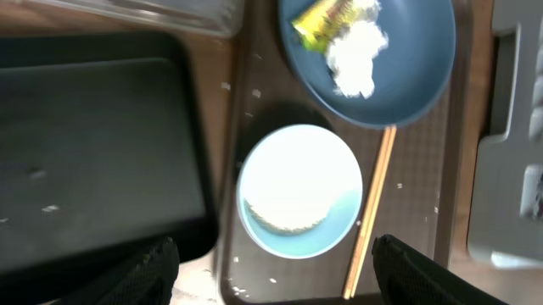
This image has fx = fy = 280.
Is the black tray at x=104, y=156 leftwards compared to the claw? yes
Is the bowl at x=302, y=152 leftwards compared to the claw? no
